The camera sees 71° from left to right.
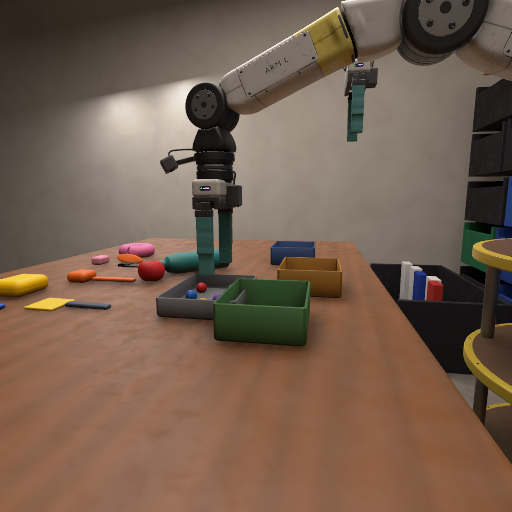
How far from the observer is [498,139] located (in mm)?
2628

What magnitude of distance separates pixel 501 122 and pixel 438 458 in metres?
3.196

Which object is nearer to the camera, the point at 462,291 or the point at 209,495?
the point at 209,495

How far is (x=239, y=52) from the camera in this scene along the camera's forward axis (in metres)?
3.641

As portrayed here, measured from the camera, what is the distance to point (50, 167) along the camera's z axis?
13.850 feet

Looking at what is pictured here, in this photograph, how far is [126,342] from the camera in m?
0.496

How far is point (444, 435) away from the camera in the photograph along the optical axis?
11.81 inches

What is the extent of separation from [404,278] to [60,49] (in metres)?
4.328

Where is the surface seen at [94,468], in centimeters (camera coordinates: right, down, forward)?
(-12.0, 15.7, 26.4)

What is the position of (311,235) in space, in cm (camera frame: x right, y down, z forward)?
(59.2, -21.9, 380.4)

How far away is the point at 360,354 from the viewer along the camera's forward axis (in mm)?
456

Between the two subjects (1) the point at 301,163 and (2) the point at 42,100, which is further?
(2) the point at 42,100

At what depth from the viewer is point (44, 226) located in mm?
4361

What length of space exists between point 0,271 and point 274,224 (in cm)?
359.6

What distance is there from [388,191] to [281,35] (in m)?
1.885

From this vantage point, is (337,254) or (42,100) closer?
(337,254)

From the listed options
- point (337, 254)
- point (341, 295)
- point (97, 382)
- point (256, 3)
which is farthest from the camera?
point (256, 3)

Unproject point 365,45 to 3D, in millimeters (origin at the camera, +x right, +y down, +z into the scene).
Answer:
(152, -291, 494)

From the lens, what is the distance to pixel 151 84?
3853 mm

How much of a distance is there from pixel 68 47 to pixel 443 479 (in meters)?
4.966

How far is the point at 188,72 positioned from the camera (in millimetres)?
3763

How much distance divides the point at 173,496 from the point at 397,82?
394.0 centimetres

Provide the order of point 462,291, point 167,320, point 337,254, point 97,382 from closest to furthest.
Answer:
point 97,382 < point 167,320 < point 337,254 < point 462,291
